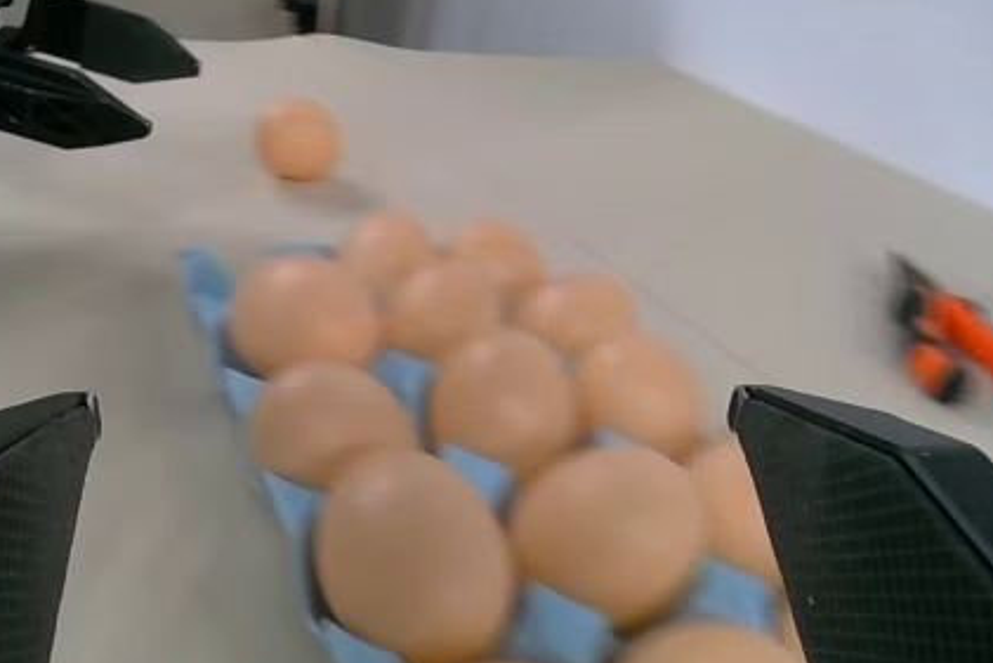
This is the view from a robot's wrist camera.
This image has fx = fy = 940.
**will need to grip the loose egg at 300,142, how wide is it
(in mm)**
45 millimetres.

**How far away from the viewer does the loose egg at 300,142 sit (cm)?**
47.3 centimetres.

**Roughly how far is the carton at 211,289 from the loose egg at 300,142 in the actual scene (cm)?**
17.4 centimetres.

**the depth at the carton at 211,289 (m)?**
0.322 metres.

